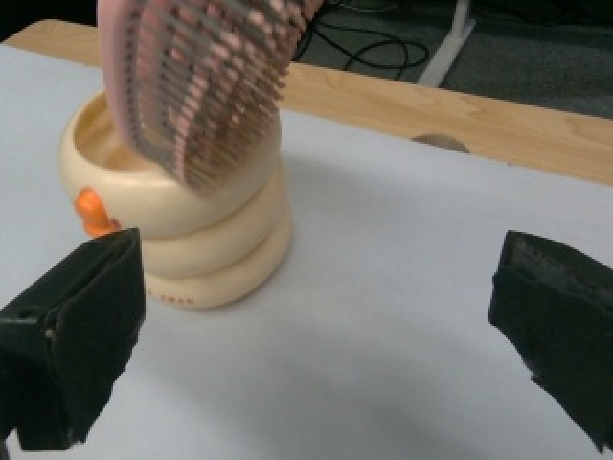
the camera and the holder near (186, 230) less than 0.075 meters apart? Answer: no
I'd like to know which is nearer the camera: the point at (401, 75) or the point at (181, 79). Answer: point at (181, 79)
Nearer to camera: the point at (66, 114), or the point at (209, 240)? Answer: point at (209, 240)
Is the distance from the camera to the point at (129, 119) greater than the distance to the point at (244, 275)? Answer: no
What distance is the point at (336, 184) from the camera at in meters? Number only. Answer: 0.281
